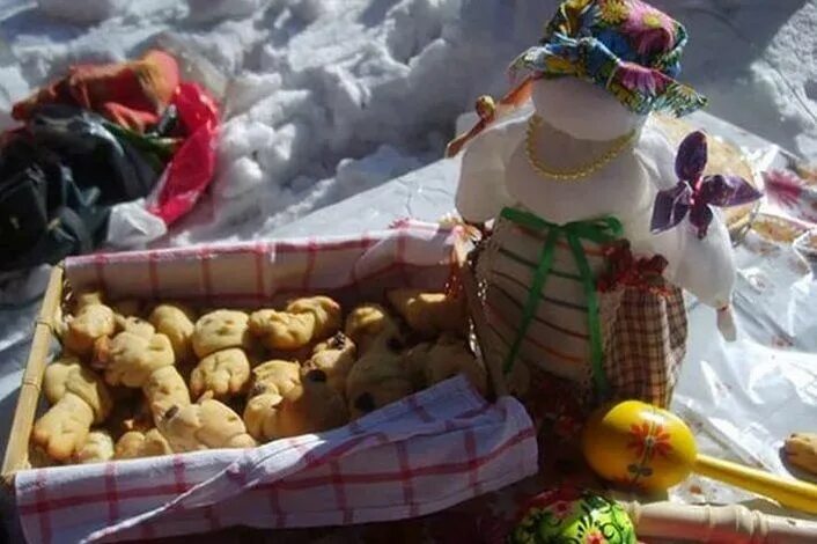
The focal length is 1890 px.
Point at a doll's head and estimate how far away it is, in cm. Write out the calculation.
Location: (582, 109)
Opposite edges: (531, 92), (640, 127)
Span in pixels = √((640 − 531)² + (127 − 92)²) = 114 px
Real span ≈ 8.1 cm
Distance from the camera = focal length × real span / span in pixels = 1890 × 8.1 / 114 = 134.3 cm
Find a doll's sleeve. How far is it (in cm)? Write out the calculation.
Location: (684, 242)
Opposite edges: (649, 136), (719, 307)
Span in pixels = √((719 − 649)² + (307 − 136)²) = 185 px
Real span ≈ 13.7 cm
Distance from the camera = focal length × real span / span in pixels = 1890 × 13.7 / 185 = 140.0 cm
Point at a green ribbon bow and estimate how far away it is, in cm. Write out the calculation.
Location: (586, 274)
Opposite edges: (560, 226), (602, 397)
Span in pixels = √((602 − 560)² + (397 − 226)²) = 176 px
Real span ≈ 13.1 cm
Distance from the camera = focal length × real span / span in pixels = 1890 × 13.1 / 176 = 140.7 cm
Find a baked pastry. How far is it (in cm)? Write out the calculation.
Location: (295, 409)
Opposite edges: (244, 420), (341, 398)
Span in pixels = √((341 − 244)² + (420 − 398)²) = 99 px
Real span ≈ 7.2 cm
Distance from the camera = focal length × real span / span in pixels = 1890 × 7.2 / 99 = 137.5 cm
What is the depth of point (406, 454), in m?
1.30
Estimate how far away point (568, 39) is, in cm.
131.9
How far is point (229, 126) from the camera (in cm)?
186.0
